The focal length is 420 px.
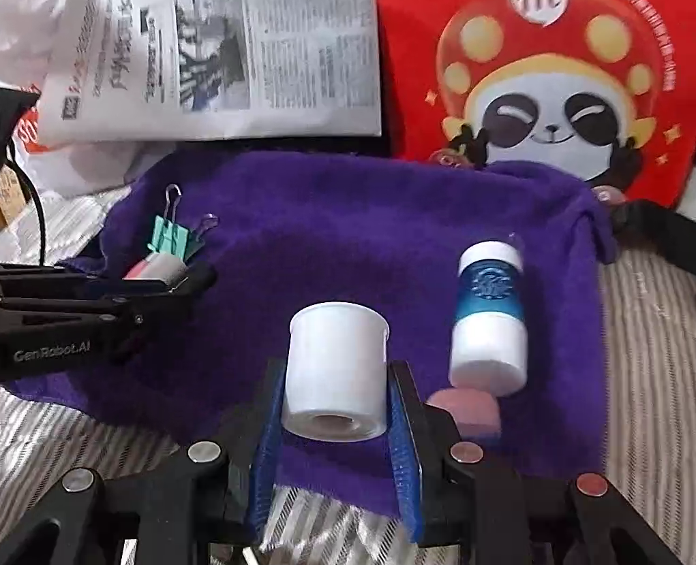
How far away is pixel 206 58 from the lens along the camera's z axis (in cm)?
26.6

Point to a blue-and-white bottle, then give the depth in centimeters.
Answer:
(487,318), 18.5 centimeters

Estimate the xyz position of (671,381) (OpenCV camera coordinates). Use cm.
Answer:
(18.5, 5.8, 18.2)

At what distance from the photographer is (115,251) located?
0.888 ft

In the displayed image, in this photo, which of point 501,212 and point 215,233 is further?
point 215,233

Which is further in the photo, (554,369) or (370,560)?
(554,369)

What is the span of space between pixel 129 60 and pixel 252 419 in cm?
30.9

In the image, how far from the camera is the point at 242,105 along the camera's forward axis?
0.281 metres

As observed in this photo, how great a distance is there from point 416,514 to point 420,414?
0.093 feet

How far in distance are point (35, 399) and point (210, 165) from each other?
0.750 feet

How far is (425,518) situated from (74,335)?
0.132 m

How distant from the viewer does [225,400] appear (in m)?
0.209

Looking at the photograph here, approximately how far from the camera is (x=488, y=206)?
0.261 meters

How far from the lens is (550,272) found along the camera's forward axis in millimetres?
236

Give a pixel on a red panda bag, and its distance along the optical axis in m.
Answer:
(538, 1), 0.184 m

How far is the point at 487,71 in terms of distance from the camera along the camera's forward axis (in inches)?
8.94

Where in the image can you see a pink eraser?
(467, 413)

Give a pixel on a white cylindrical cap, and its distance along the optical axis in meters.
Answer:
[337,372], 0.104 meters

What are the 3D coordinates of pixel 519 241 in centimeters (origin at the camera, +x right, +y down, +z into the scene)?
(11.0, -2.6, 25.4)

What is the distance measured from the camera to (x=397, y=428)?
97 mm
